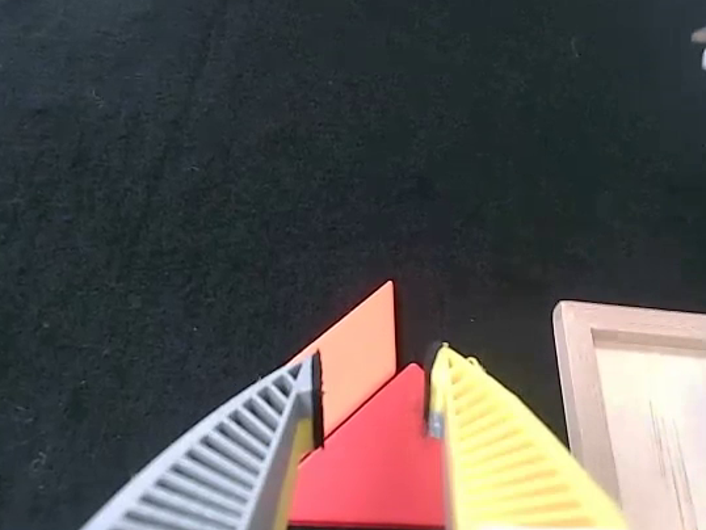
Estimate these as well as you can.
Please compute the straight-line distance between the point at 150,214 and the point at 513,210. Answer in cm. about 14.4 cm
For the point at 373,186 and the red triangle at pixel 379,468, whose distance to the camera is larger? the point at 373,186
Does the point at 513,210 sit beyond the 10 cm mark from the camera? yep
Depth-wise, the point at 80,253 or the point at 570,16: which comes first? the point at 80,253
